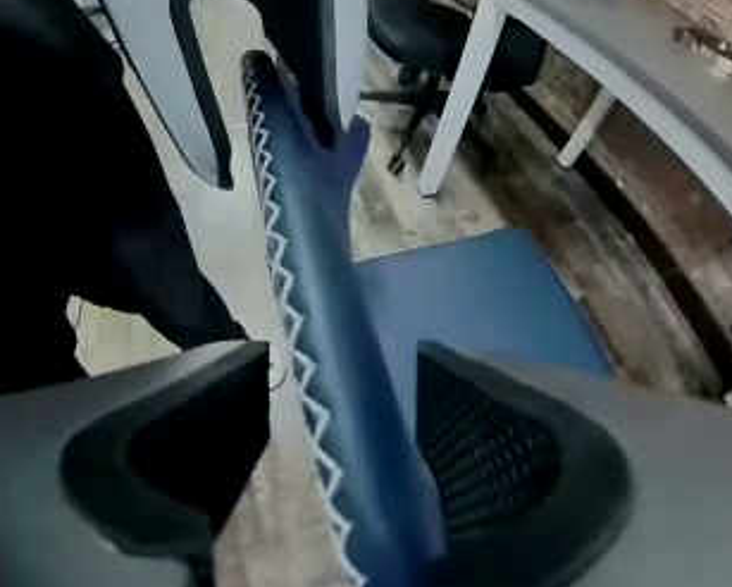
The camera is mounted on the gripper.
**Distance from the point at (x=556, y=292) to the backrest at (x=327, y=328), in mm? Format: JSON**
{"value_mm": 599}

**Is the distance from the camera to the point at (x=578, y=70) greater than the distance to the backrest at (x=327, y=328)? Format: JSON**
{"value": true}

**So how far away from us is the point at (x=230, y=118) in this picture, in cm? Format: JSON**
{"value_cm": 118.8}

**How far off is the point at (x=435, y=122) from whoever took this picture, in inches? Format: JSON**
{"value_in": 52.8}

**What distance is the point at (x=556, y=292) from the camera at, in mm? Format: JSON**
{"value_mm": 592}

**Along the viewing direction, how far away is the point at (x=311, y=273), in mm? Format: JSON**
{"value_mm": 98}

